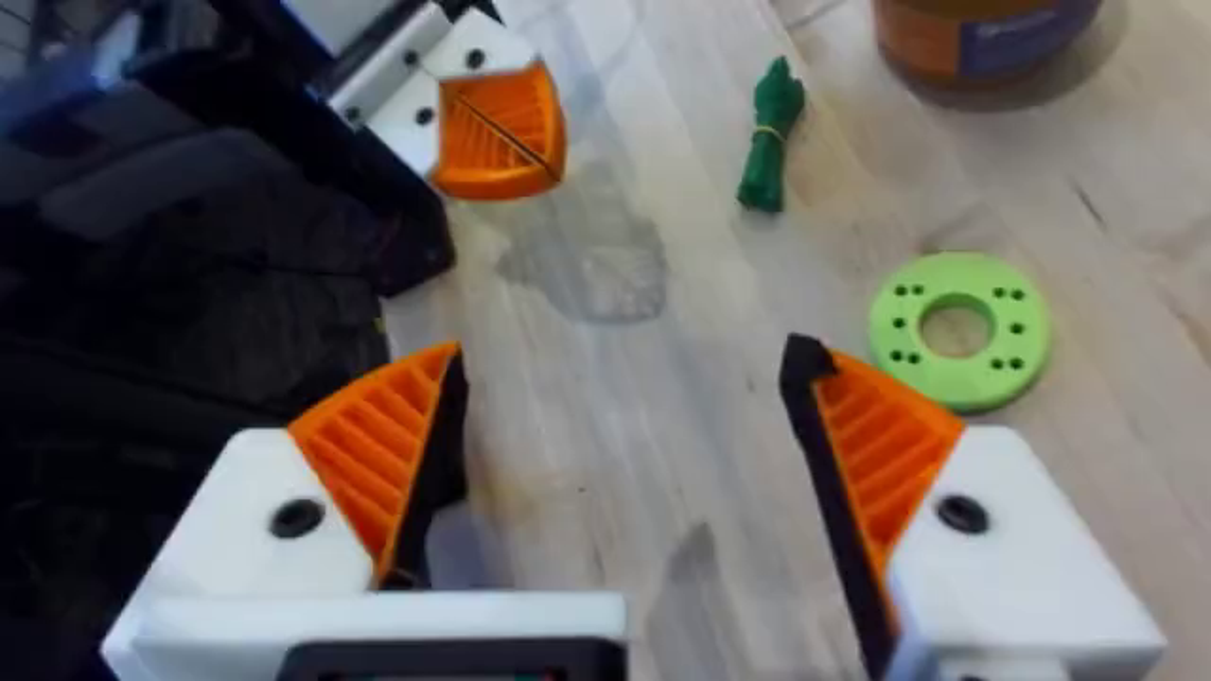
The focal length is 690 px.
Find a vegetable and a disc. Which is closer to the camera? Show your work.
Vegetable: at (769, 139), depth ≈ 44.3 cm
Disc: at (956, 331), depth ≈ 38.3 cm
Comparison: 38.3 < 44.3
Closer: disc
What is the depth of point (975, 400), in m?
0.355
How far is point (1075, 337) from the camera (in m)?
0.366
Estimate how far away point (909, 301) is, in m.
0.383
